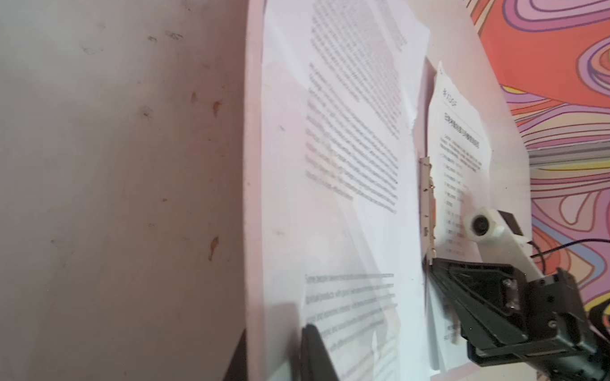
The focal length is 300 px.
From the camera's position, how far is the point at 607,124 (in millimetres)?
720

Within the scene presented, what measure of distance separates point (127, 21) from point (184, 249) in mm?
91

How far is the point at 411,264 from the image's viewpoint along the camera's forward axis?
0.274m

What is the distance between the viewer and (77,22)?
0.324 feet

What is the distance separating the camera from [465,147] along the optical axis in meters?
0.421

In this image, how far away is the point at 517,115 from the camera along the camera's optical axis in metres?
0.745

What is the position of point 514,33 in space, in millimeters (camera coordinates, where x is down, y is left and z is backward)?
(-265, -372, -570)

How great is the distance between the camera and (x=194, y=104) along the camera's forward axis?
13.2 cm

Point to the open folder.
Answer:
[254, 214]

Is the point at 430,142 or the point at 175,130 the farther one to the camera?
the point at 430,142

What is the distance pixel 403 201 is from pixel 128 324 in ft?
0.718

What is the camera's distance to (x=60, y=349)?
0.094 m

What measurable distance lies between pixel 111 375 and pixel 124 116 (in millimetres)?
90

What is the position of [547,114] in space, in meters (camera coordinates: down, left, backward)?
(-0.162, -0.537, -0.726)

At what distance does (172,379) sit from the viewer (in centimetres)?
12.1

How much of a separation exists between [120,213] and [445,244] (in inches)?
12.57

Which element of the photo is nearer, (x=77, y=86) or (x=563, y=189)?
(x=77, y=86)

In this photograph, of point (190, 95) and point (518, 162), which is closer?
point (190, 95)
